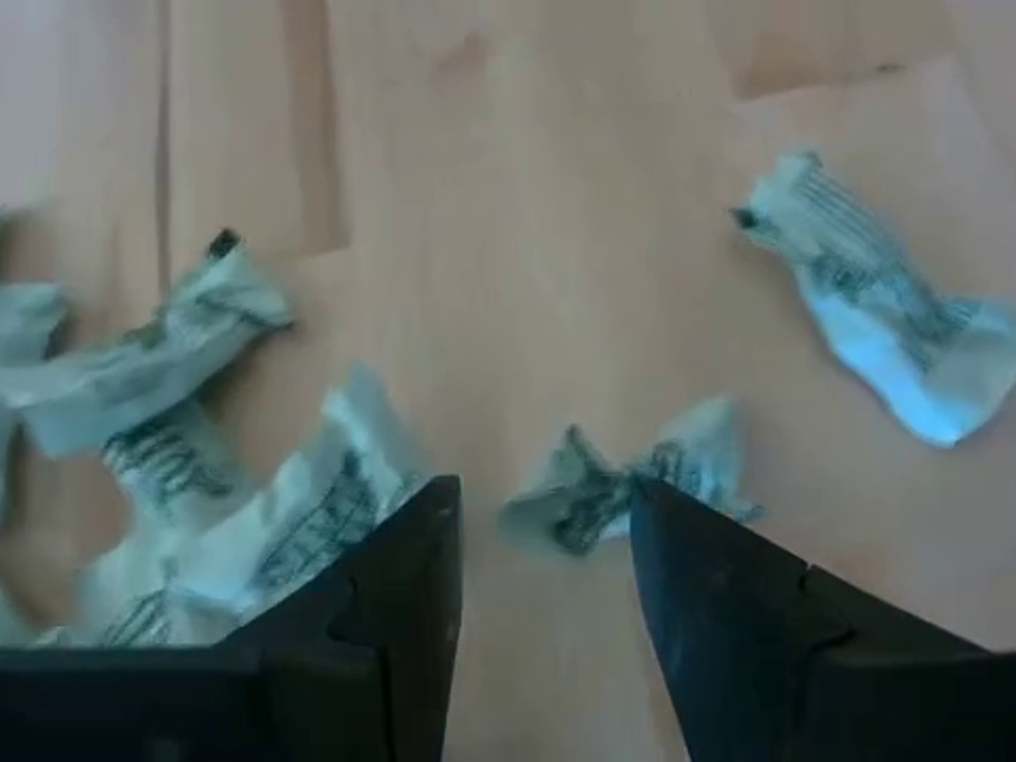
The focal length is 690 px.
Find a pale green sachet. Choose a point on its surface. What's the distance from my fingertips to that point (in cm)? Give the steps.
Where the fingertips would meet: at (550, 506), depth ≈ 11.0 cm
Pale green sachet: at (87, 394), depth ≈ 12.9 cm
Ahead = object depth - fingertip depth = 12.9 - 11.0 = 1.9 cm
Right of the fingertips ≈ -8.6 cm
Down from the fingertips ≈ -1.8 cm
Total distance = sqrt(ahead^2 + right^2 + down^2) = sqrt(1.9^2 + (-8.6)^2 + (-1.8)^2) = 9.0 cm
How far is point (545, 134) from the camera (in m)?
0.151
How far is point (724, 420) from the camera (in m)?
0.122
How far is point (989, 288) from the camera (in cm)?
12.5
